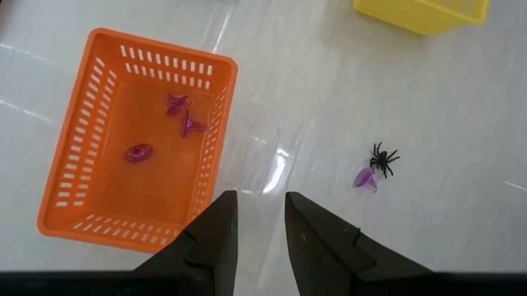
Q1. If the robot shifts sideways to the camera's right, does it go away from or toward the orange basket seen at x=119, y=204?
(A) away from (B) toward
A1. (A)

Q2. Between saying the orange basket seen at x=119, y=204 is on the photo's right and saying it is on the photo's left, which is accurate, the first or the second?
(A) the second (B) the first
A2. (A)

